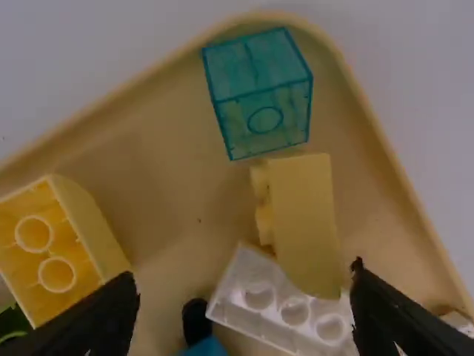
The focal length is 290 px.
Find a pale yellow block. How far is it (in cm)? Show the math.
Position in the image: (305, 215)
Edges: (288, 157), (306, 292)
Size in pixels = sqrt((306 - 288)**2 + (292 - 157)**2) = 136 px
Actual size ~ 4.4 cm
Depth = focal length * actual size / size in pixels = 290 * 4.4 / 136 = 9.4 cm
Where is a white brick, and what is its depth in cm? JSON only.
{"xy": [259, 297], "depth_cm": 11.4}
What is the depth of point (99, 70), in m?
0.12
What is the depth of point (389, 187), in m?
0.12
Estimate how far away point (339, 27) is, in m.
0.12
